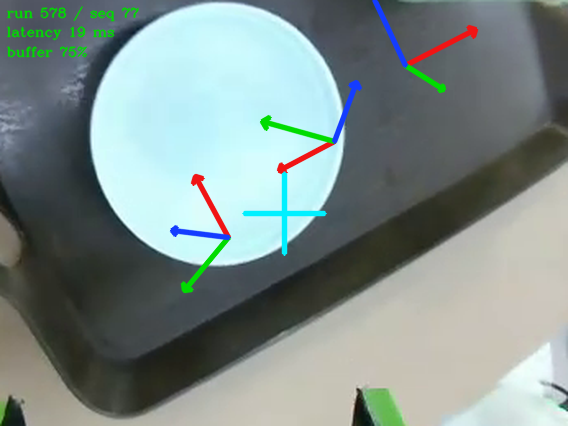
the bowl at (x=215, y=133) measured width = 11.4 centimetres
